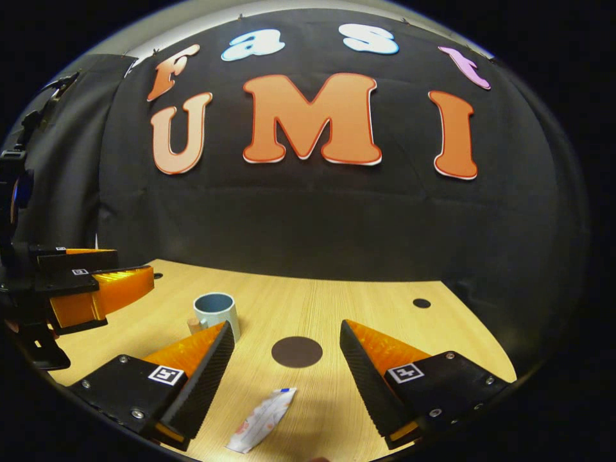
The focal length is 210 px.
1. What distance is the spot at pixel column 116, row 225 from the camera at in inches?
about 23.3 inches
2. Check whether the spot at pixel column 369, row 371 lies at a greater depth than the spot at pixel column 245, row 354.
no
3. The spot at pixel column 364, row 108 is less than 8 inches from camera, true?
no
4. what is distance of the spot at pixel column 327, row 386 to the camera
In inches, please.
about 8.1 inches
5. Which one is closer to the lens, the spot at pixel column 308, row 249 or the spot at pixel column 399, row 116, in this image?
the spot at pixel column 399, row 116
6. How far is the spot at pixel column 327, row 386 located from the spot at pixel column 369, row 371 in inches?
about 8.2 inches
